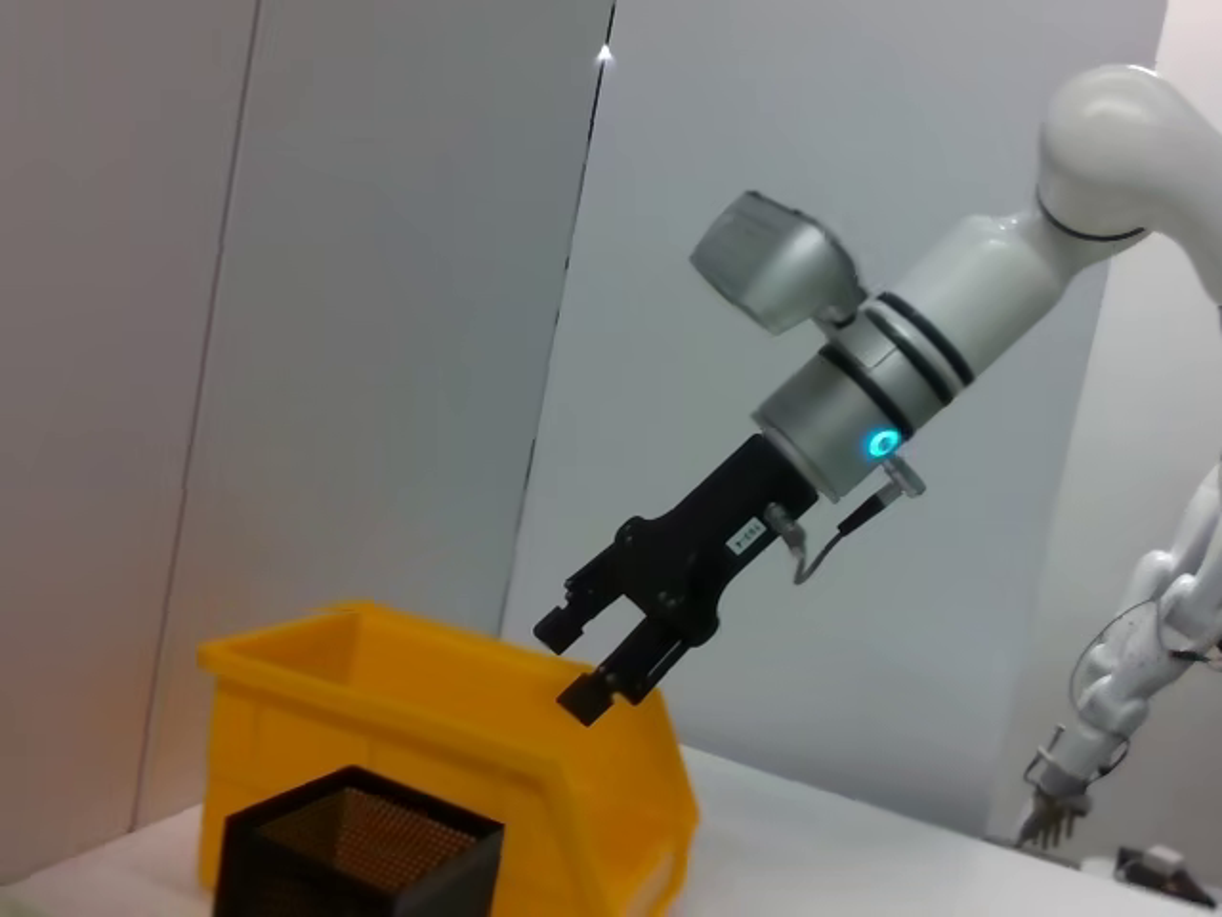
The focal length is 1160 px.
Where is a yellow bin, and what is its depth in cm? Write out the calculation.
Position in the image: (613, 774)
Opposite edges: (213, 737), (689, 787)
Apparent span = sqrt((689 - 213)**2 + (787 - 737)**2) = 479 px
Physical span ~ 23.6 cm
Depth = focal length * physical span / apparent span = 1160 * 23.6 / 479 = 57.2 cm
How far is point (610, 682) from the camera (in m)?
0.55
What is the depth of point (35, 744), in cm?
52.9
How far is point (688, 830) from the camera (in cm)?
58.1
